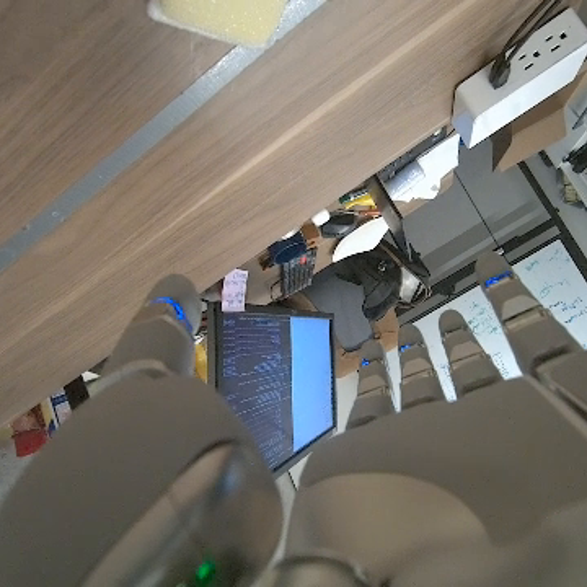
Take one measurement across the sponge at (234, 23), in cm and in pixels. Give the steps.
Real span ≈ 6.6 cm
Edges: (167, 23), (278, 23)
Span in the image = 278 - 167 = 111 px
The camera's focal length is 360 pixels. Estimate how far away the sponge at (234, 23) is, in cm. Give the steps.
Distance from the camera = focal length · real span / span in the image = 360 · 6.6 / 111 = 21.4 cm
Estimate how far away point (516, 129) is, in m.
1.322
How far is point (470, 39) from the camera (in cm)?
36.2
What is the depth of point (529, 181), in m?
1.919
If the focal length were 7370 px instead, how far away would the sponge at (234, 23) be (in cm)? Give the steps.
Distance from the camera = focal length · real span / span in the image = 7370 · 6.6 / 111 = 438.2 cm
